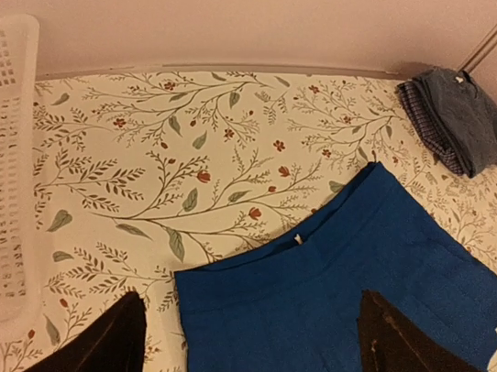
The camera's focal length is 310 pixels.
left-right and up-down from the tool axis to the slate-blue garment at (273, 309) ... right by 2 cm and down by 19 cm
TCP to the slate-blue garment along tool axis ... 13 cm
